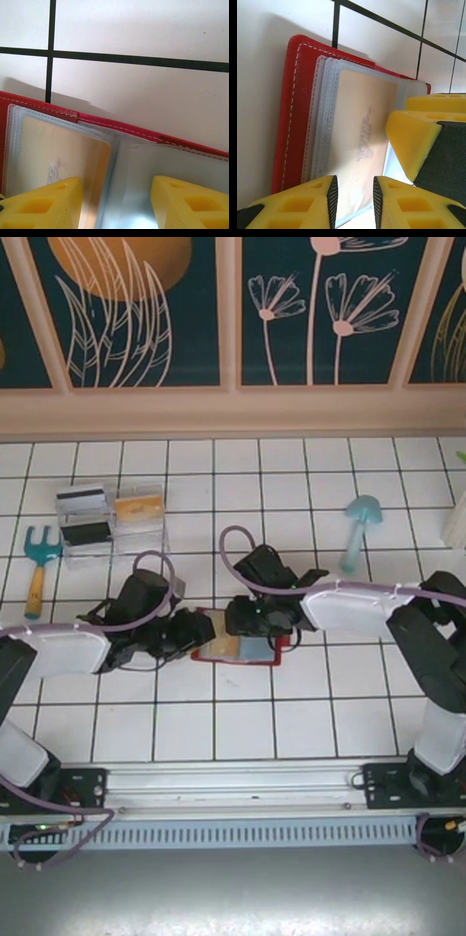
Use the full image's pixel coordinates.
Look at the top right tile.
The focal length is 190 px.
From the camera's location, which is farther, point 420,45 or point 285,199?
point 420,45

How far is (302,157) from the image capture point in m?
0.086

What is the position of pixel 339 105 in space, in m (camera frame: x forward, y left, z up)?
(0.095, 0.006, 0.005)

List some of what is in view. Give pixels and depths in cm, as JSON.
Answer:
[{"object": "yellowish-tan credit card", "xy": [358, 119], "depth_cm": 10.7}]

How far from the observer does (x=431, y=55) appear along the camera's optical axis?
18.9 centimetres

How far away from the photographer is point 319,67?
0.084 metres

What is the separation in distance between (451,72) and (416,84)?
0.112 m

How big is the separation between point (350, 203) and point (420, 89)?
11.1 centimetres

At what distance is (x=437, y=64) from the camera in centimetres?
20.1

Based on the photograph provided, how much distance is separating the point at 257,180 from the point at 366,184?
68 mm

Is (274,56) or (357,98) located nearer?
(274,56)

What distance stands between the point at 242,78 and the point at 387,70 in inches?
3.73

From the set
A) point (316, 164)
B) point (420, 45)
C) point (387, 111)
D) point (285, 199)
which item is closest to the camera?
point (285, 199)

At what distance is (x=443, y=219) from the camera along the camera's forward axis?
56mm

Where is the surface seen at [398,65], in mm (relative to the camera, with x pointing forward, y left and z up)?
(148, -37, 39)

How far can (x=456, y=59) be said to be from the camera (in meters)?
0.245

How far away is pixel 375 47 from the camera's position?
12.5 cm

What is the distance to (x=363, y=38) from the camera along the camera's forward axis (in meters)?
0.115
